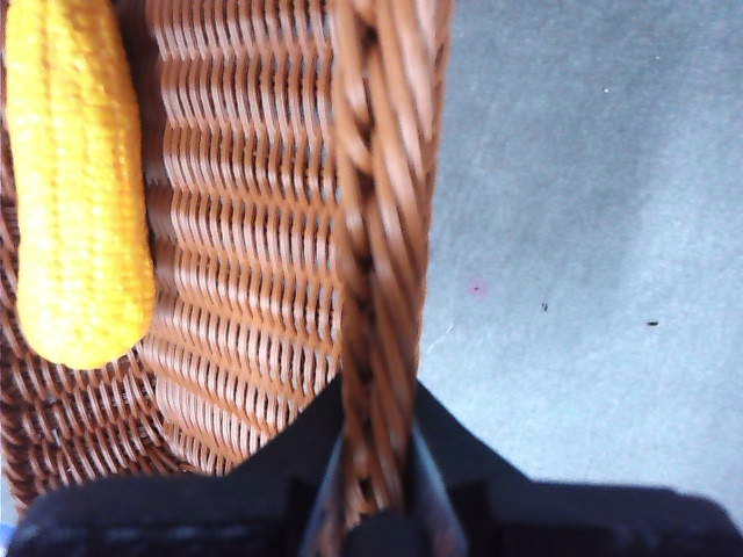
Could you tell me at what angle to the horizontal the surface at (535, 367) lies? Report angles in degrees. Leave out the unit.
0
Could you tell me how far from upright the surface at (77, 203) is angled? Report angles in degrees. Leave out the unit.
59
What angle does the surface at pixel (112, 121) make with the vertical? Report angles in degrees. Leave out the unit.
32
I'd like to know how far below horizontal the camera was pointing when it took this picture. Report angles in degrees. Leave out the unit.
73
